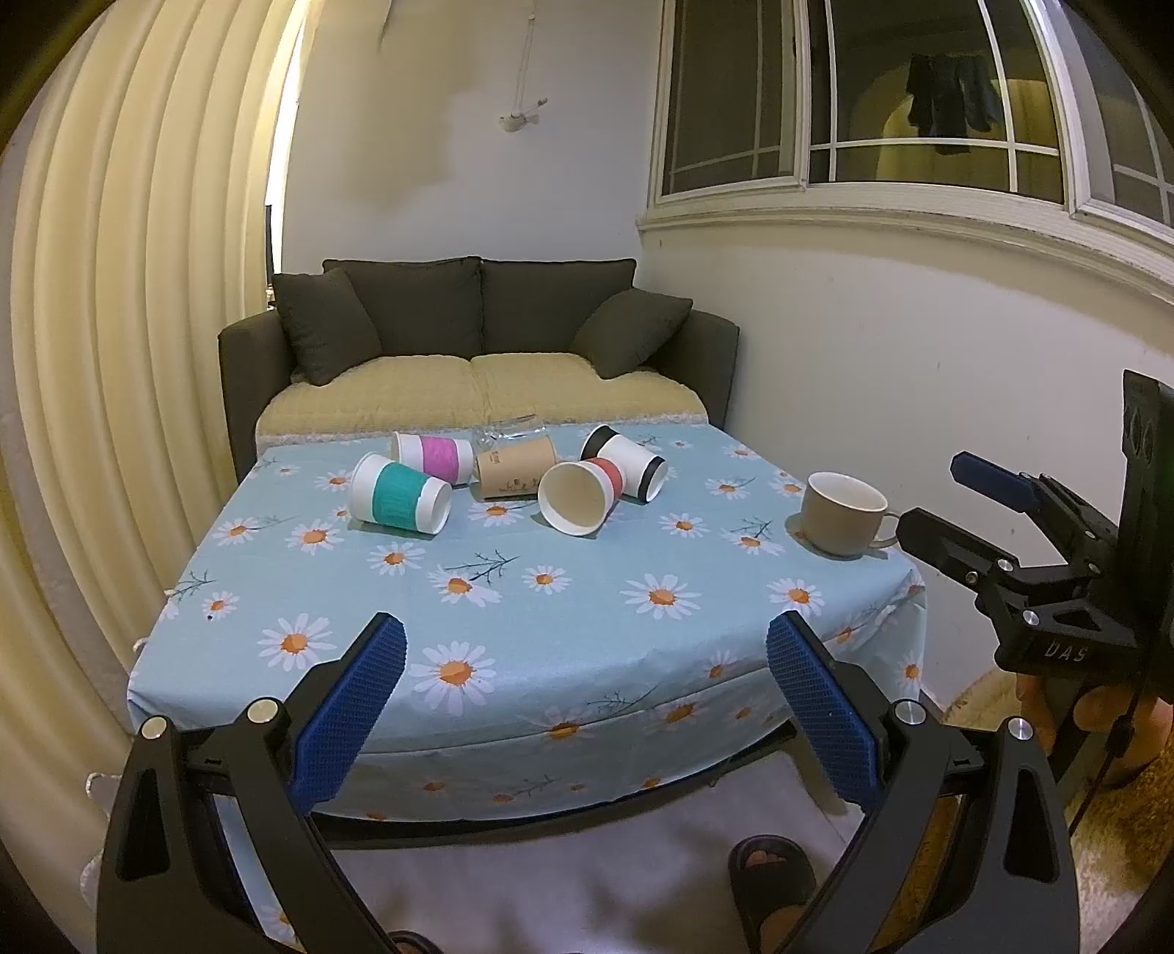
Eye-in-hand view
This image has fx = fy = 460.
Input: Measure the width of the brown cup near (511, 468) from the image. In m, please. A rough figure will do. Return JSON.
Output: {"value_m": 0.06}
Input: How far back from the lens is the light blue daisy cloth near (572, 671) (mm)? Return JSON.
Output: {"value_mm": 302}
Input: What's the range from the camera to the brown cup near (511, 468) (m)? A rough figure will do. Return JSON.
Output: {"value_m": 0.49}
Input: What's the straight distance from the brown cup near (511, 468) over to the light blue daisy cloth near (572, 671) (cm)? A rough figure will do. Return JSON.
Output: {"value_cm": 26}
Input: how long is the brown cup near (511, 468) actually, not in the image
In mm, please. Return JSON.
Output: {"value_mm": 89}
